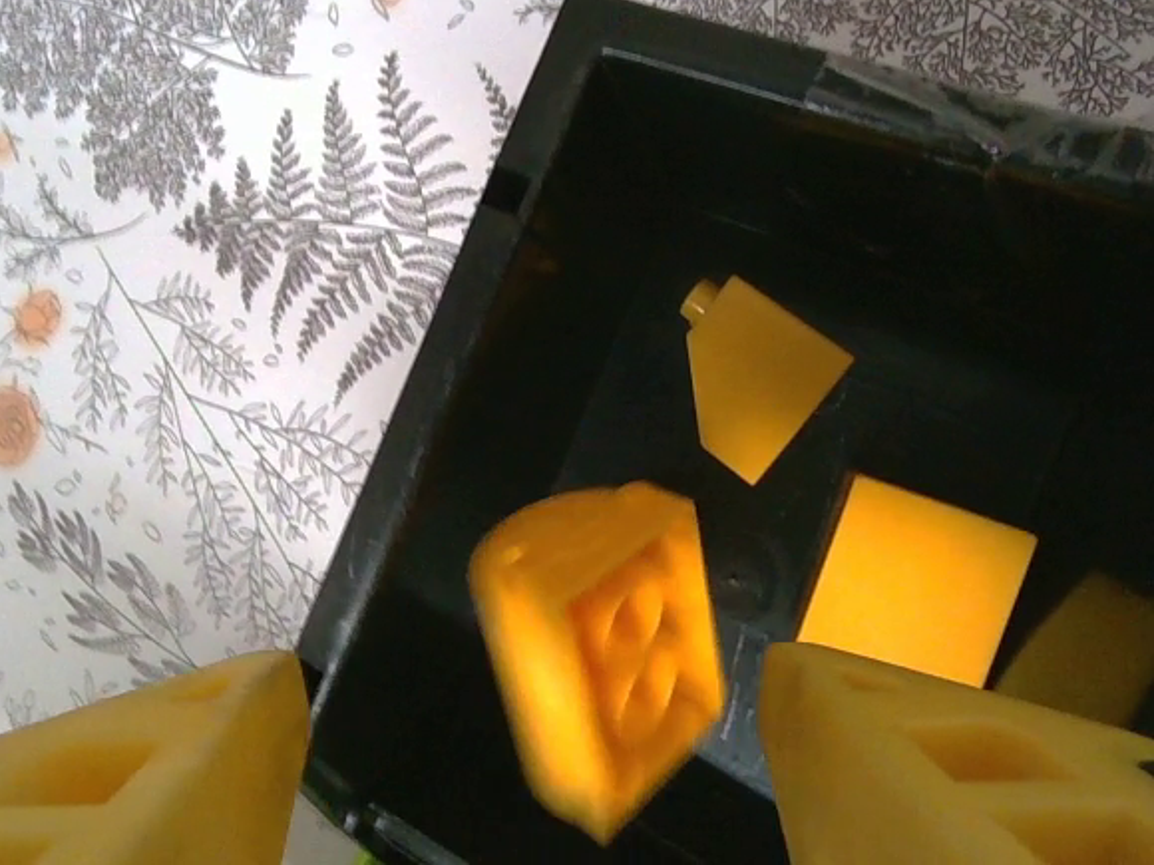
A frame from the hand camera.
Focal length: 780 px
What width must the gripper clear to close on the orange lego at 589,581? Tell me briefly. 4.1 cm
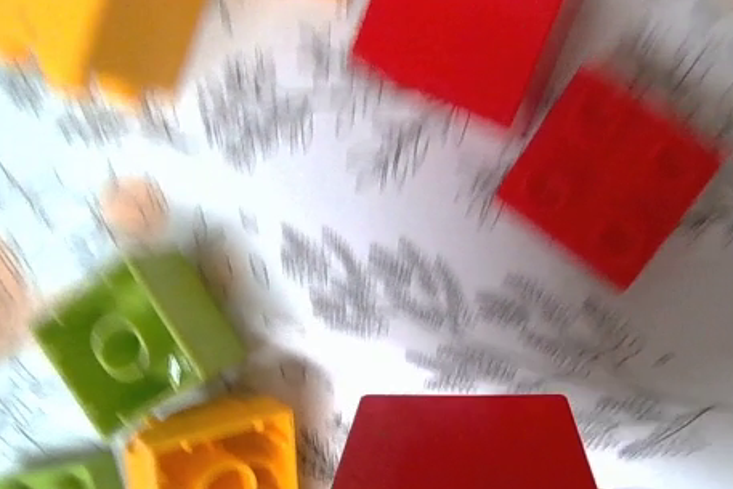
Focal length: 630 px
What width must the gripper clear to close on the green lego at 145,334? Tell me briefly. 3.6 cm
